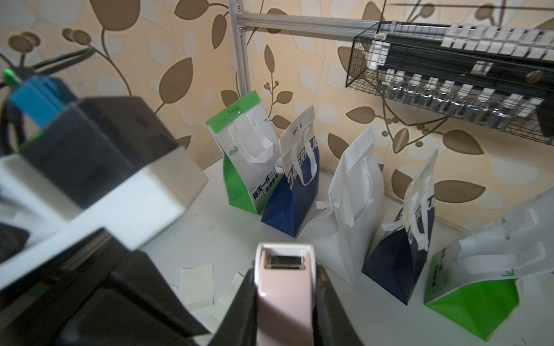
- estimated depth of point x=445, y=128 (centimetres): 47.4
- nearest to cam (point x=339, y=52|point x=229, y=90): point x=339, y=52
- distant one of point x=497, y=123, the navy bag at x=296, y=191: navy bag at x=296, y=191
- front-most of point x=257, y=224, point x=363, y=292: point x=363, y=292
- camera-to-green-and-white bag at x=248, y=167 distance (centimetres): 50.4
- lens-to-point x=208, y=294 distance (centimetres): 42.4
